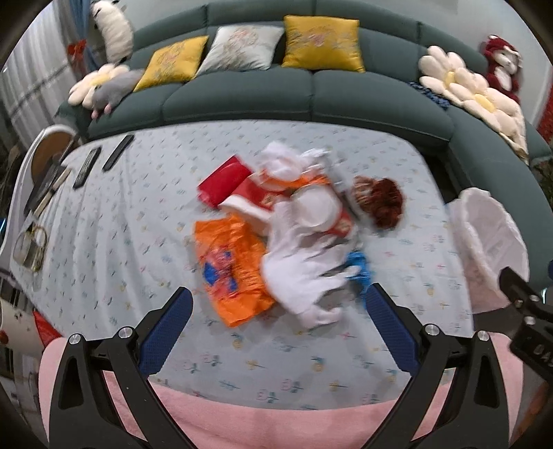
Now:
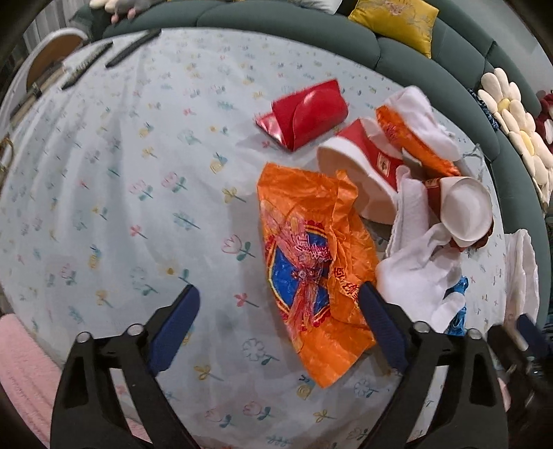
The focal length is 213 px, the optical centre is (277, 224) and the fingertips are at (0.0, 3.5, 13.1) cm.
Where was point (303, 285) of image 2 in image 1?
[221, 277]
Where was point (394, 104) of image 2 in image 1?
[260, 160]
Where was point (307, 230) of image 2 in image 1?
[223, 250]
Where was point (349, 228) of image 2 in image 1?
[247, 243]
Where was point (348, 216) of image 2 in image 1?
[244, 236]
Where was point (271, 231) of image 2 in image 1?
[201, 255]
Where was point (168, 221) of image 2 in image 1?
[159, 261]
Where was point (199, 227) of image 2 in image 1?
[174, 260]
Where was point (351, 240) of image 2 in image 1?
[249, 249]
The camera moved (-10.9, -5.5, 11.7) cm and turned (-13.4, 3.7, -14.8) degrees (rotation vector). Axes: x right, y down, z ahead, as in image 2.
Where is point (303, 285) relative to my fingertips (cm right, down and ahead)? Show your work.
Match in image 1: (221, 277)
Lens distortion: small
Corrected for the turn = (221, 277) rotated by (13.4, -3.7, 14.8) degrees = (202, 210)
Shift in x = 202 - 303 = -101 px
Pixels from centre = 202 - 277 = -75 px
Depth = (focal length * move right - pixels from centre * move ahead) / shift = (213 * (-10.9) - (-75) * 11.7) / (-101) = (-2321.7 - (-877.5)) / (-101) = -1444.2 / (-101) = 14.3 cm
Right of the camera = (x - centre x) * depth / focal length = (303 - 277) * 14.3 / 213 = 1.7 cm
Down from the camera = (y - centre y) * depth / focal length = (285 - 224) * 14.3 / 213 = 4.1 cm
From the fingertips = (right, down, depth) - fingertips = (1.7, 4.1, 14.3) - (0.0, 3.5, 13.1) = (1.7, 0.6, 1.2) cm
Between the fingers? maybe
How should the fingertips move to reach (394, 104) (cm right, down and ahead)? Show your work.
Match in image 1: (260, 160)
Lens distortion: too large to triangulate
Depth by eye: about 14.3 cm
Right of the camera: about 10.2 cm
Down from the camera: about -10.4 cm
From the fingertips = (right, down, depth) - fingertips = (10.2, -10.4, 14.3) - (0.0, 3.5, 13.1) = (10.2, -13.9, 1.2) cm
Between the fingers? no
